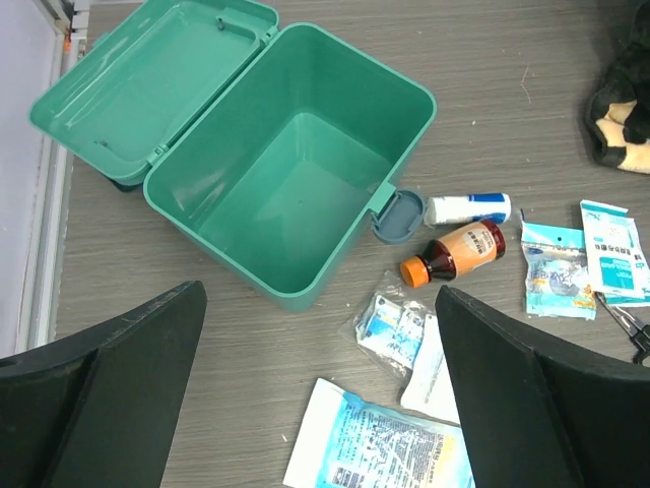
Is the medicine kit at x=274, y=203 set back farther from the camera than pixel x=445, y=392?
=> yes
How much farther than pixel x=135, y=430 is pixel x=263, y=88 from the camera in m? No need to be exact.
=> 0.28 m
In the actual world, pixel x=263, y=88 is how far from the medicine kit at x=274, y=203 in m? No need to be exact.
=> 0.12 m
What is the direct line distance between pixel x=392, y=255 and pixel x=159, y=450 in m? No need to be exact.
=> 0.34 m
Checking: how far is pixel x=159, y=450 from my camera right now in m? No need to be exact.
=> 0.11 m
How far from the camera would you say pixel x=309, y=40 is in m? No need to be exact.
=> 0.37 m
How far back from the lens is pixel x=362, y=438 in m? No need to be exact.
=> 0.35 m
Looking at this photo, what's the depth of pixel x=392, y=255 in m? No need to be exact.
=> 0.42 m
